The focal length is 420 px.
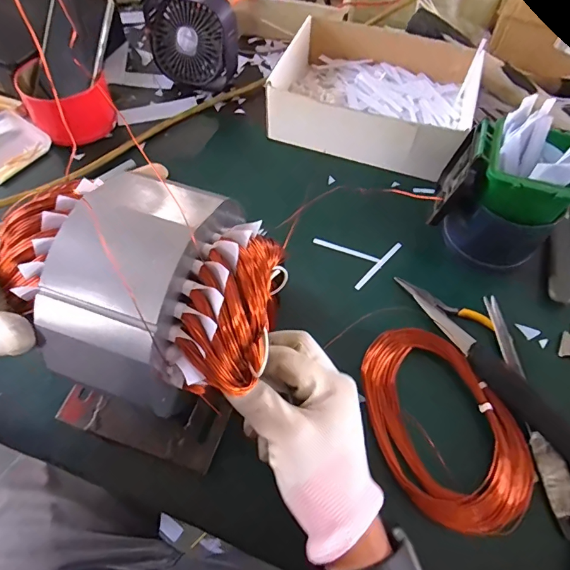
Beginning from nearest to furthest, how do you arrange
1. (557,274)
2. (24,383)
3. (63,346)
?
(63,346), (24,383), (557,274)

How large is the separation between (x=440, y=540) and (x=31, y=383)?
1.259 ft

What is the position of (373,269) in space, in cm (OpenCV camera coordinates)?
(9.8, -1.7, 46.3)

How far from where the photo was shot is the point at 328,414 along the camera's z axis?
0.260 metres

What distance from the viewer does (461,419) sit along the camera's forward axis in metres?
0.373

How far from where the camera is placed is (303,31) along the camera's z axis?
0.559m

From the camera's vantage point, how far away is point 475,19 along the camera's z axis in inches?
26.56

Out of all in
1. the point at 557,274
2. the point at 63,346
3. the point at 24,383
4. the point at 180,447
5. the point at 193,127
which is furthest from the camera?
the point at 193,127

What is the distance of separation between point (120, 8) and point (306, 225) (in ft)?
1.841

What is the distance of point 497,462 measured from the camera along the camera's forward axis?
0.346m

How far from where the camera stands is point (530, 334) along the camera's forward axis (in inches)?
16.72

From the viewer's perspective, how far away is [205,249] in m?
0.254

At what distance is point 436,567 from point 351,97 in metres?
0.525

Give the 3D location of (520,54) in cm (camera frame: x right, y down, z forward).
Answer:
(35.5, -34.8, 63.7)

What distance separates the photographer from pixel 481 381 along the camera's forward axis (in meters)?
0.392

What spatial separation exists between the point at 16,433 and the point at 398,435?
337mm

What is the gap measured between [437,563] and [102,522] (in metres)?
0.371

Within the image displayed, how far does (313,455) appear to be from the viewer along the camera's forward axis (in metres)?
0.248

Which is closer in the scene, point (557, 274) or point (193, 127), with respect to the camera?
point (557, 274)

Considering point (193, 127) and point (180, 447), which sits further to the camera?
point (193, 127)

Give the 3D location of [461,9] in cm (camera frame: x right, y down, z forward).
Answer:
(27.8, -43.4, 66.4)

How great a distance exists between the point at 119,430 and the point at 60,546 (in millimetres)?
216

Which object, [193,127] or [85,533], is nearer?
[85,533]
